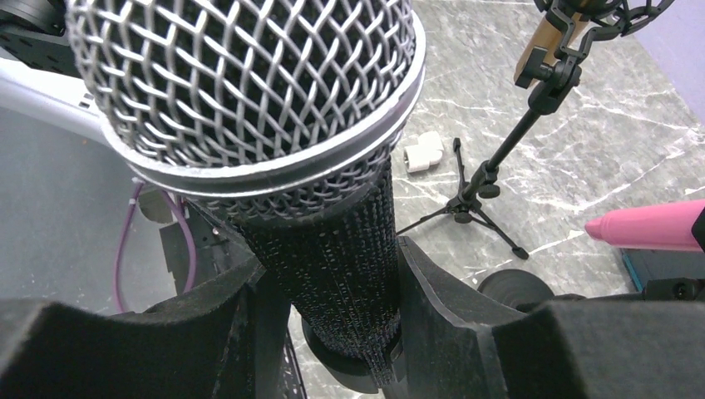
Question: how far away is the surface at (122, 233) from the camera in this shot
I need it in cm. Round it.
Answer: 50

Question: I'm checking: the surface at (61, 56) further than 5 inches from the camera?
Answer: Yes

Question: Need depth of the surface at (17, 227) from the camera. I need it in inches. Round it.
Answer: 20

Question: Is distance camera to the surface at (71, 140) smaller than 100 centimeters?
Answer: Yes

